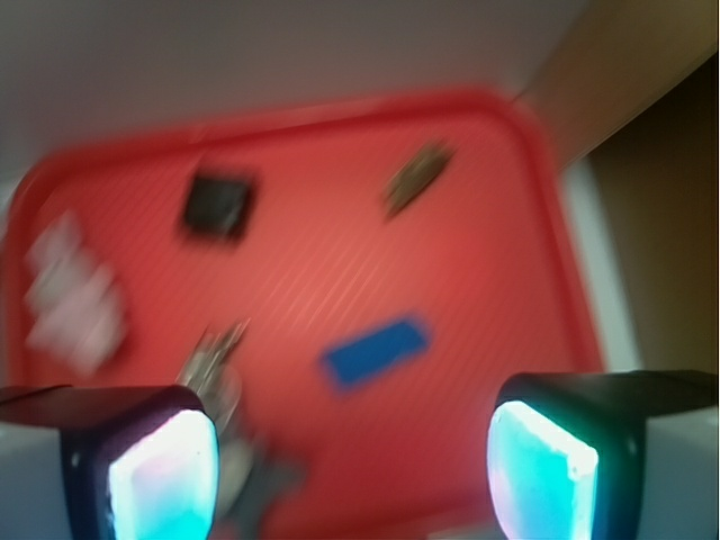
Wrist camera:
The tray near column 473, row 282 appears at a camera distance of 10 inches.
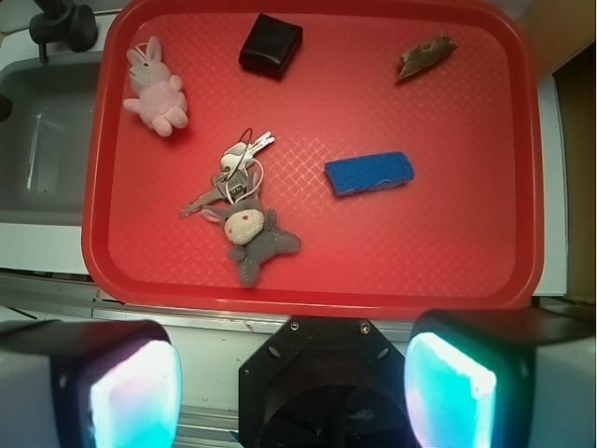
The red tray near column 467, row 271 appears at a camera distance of 11 inches.
